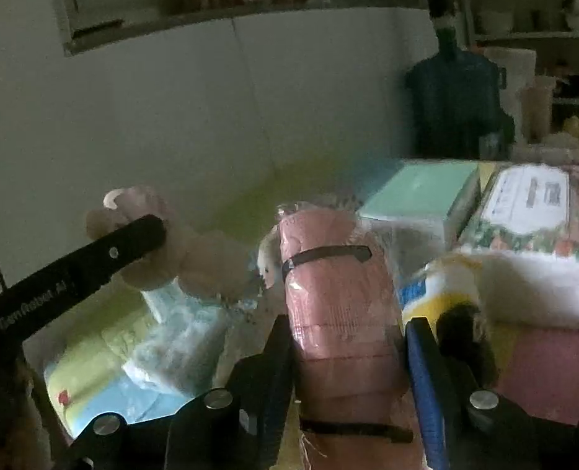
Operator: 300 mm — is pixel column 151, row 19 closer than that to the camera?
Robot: Nope.
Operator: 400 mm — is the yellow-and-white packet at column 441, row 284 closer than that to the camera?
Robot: Yep.
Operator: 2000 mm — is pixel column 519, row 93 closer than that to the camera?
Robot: Yep.
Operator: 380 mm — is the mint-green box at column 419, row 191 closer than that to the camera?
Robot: Yep.
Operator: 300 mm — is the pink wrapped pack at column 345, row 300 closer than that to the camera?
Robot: Yep.
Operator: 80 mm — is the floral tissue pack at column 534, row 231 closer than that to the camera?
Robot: Nope.
